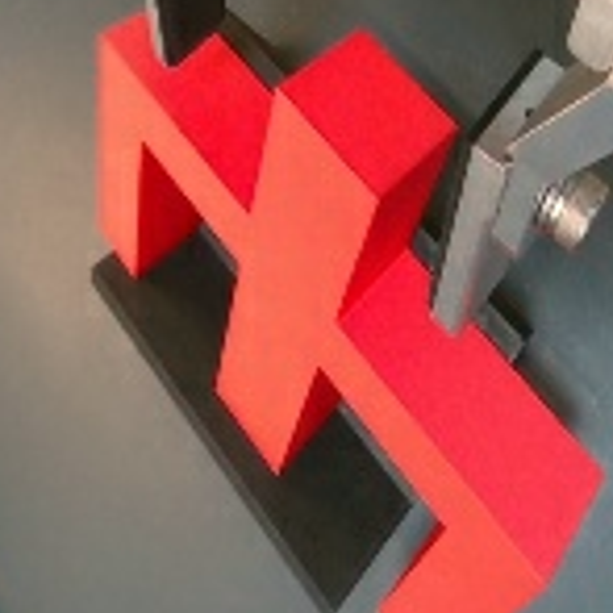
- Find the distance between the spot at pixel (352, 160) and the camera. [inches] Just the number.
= 5.3
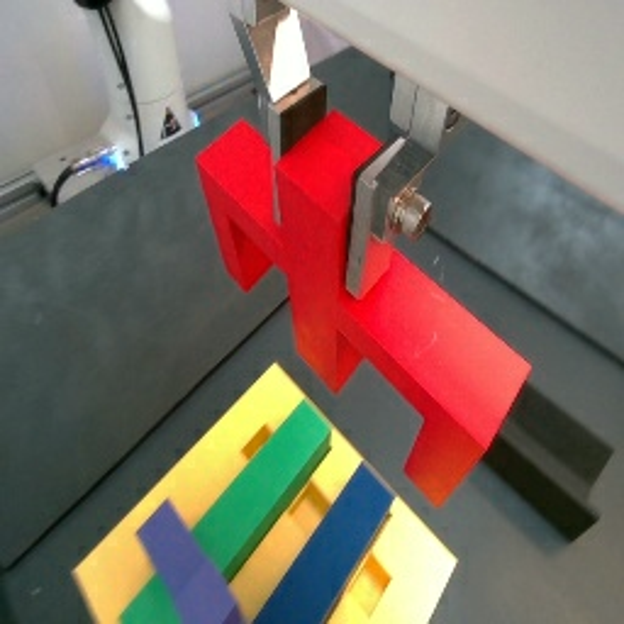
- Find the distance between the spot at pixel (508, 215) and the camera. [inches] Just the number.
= 23.0
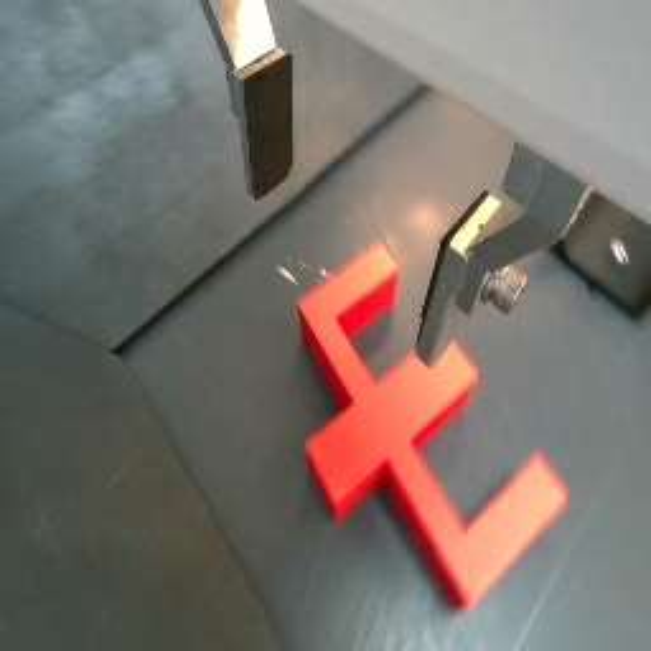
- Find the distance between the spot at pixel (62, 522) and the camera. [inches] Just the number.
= 6.8
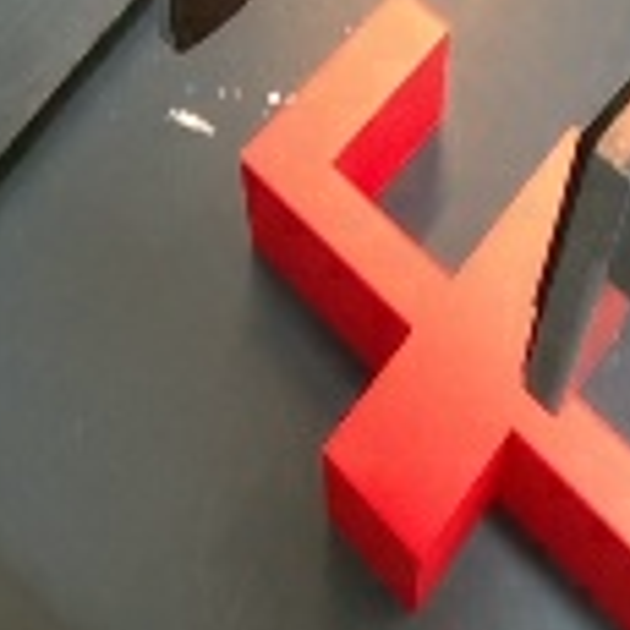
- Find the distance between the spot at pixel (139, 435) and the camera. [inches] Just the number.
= 9.3
